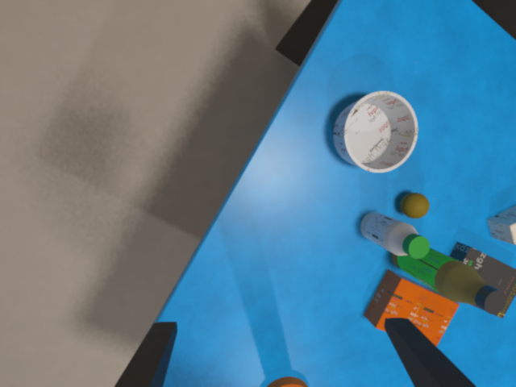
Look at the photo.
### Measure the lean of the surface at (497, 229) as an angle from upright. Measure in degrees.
0

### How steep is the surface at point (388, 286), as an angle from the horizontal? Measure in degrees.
90

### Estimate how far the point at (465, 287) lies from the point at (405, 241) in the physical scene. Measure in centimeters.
8.7

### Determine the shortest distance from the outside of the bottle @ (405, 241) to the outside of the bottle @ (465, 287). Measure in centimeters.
3.2

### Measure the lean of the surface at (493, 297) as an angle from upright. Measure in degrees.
89

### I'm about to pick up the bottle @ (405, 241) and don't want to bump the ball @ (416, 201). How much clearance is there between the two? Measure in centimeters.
2.2

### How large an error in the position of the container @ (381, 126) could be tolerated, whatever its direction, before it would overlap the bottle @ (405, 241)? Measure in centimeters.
7.1

